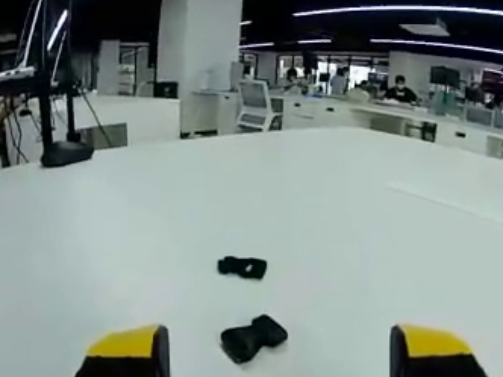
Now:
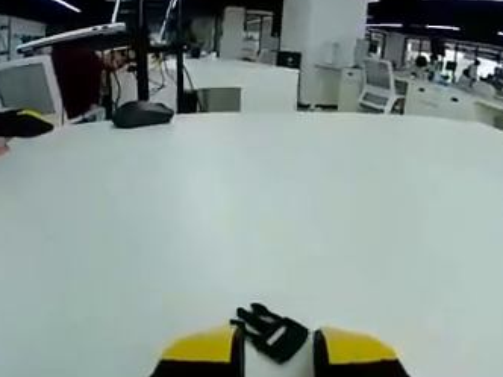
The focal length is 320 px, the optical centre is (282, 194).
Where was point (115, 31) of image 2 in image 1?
[25, 75]
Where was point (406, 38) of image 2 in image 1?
[278, 56]
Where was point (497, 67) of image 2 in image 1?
[371, 72]
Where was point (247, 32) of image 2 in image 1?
[123, 65]
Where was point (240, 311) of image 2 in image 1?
[224, 265]
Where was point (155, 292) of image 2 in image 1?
[160, 269]
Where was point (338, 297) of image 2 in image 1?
[281, 248]
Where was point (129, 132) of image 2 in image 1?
[60, 170]
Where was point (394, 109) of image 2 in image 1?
[272, 126]
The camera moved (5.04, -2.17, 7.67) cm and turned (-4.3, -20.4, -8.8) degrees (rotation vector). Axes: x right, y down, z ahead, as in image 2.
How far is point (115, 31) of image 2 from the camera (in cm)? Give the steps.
Match in image 1: (25, 75)
Lens distortion: too large to triangulate
Estimated depth: about 57.7 cm
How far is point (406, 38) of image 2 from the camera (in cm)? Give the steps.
Match in image 1: (278, 56)
Lens distortion: too large to triangulate
Estimated depth: about 483.7 cm
